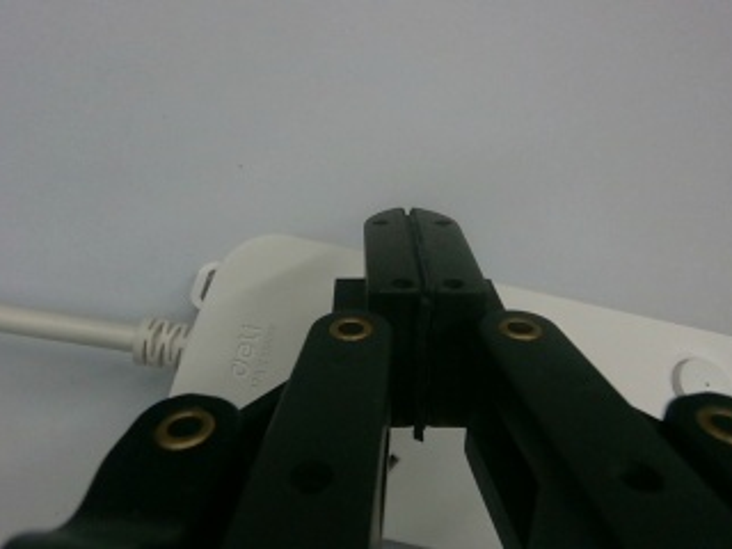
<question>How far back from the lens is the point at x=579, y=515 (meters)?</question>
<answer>0.050 meters</answer>
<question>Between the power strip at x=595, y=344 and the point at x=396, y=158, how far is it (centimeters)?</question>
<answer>10.1 centimeters</answer>
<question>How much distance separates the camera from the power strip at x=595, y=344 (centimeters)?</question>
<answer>13.0 centimeters</answer>
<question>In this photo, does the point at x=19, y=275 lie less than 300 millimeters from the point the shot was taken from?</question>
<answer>yes</answer>
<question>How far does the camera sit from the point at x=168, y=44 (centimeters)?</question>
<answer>20.7 centimeters</answer>
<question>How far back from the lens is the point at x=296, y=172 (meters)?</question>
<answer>0.185 meters</answer>
